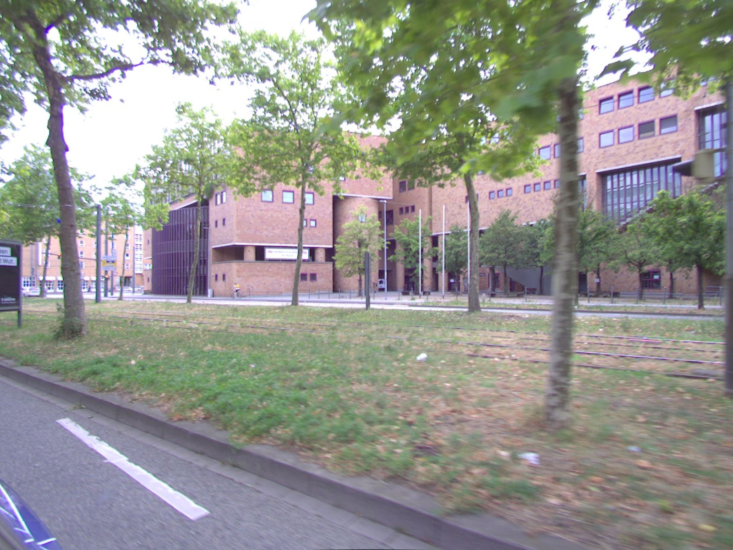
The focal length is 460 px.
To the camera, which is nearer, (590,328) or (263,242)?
(590,328)

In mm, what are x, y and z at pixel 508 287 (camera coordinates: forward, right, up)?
(40777, 12692, -1100)

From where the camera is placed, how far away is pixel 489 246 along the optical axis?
135ft

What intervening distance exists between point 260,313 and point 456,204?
4297 cm

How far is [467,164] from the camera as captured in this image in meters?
5.03

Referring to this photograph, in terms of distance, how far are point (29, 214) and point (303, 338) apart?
47.7 m

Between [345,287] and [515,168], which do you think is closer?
[515,168]

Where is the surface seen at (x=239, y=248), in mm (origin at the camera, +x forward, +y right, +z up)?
(56936, -15692, 3215)

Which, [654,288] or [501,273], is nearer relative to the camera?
[654,288]

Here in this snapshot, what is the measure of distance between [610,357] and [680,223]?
19.7 meters

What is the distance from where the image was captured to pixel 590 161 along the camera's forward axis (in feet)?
11.3

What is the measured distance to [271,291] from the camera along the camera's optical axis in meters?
55.2

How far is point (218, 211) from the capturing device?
5702cm

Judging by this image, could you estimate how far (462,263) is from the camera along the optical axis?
45.0 m

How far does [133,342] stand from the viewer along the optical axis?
9.67 metres

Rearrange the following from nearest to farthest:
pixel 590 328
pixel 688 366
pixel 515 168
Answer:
1. pixel 515 168
2. pixel 688 366
3. pixel 590 328

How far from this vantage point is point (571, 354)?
26.5ft

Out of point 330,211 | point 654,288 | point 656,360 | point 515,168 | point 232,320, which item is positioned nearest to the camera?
point 515,168

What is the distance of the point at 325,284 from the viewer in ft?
190

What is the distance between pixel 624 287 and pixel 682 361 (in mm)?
45086

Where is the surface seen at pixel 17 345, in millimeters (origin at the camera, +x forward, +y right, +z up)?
(9509, -7178, -1408)

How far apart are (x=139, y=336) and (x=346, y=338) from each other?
4912mm

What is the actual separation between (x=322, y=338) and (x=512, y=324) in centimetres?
623
